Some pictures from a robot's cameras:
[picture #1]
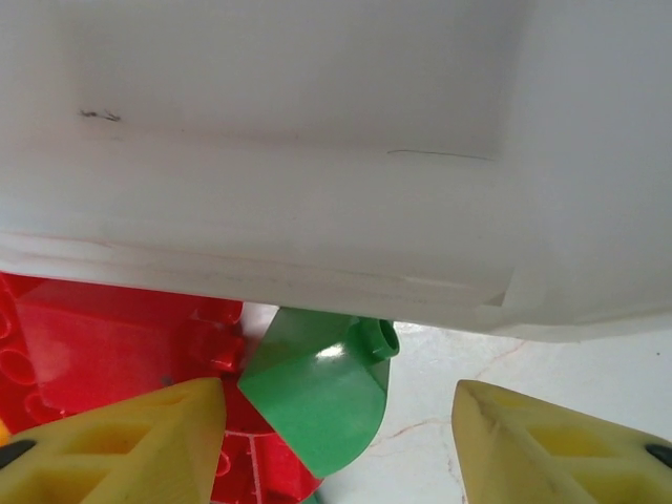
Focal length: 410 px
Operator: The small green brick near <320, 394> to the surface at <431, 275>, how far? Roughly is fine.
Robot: roughly 40 millimeters
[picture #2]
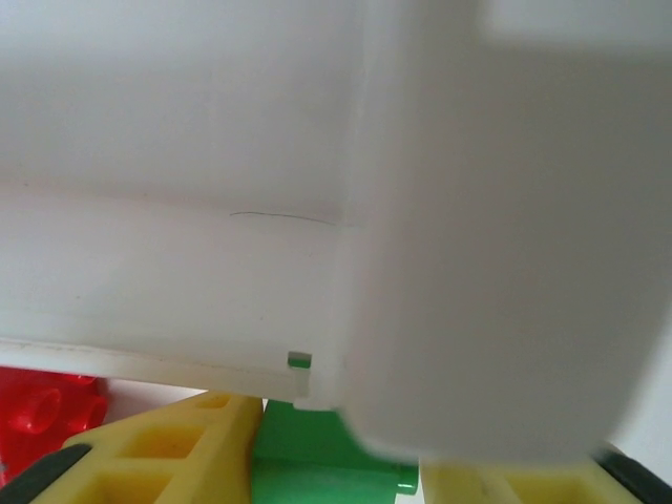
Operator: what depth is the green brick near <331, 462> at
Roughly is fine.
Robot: roughly 81 millimeters
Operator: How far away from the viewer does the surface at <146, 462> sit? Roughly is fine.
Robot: roughly 59 millimeters
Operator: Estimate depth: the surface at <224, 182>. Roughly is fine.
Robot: roughly 91 millimeters
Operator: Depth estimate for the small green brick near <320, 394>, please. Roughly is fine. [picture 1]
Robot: roughly 86 millimeters
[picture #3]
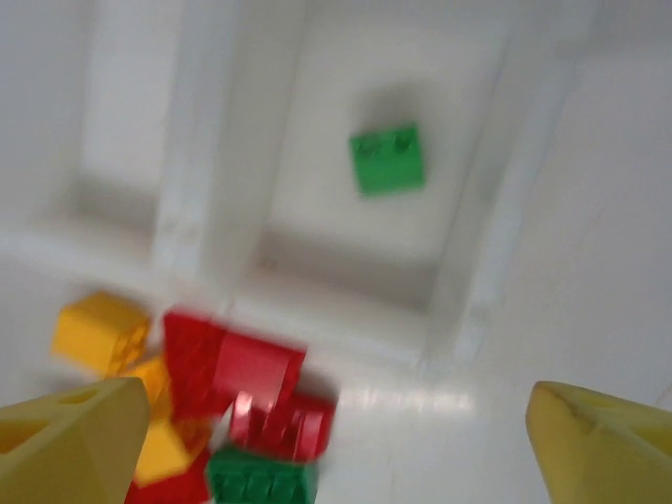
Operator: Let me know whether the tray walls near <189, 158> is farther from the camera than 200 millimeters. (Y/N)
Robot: N
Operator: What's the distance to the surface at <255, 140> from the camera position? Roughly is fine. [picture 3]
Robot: roughly 190 millimeters
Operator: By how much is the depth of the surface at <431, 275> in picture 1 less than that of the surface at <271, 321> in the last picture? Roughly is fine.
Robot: 99 millimeters
